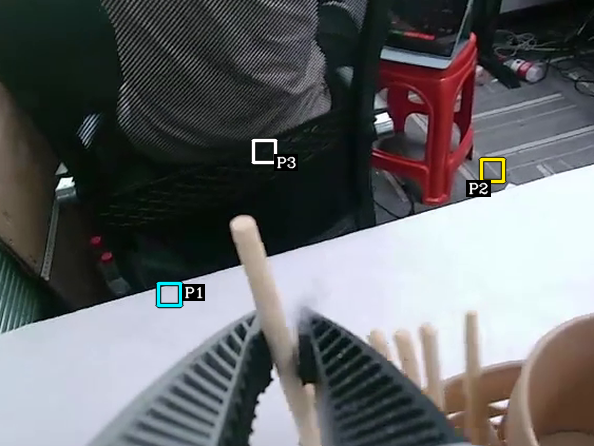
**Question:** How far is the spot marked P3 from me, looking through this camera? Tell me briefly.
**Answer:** The spot marked P3 sits about 721 millimetres away.

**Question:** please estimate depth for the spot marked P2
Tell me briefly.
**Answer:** It's about 1386 millimetres away.

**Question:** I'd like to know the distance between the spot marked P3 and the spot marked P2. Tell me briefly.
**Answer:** Straight line: 909 millimetres.

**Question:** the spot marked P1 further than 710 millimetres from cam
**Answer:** No.

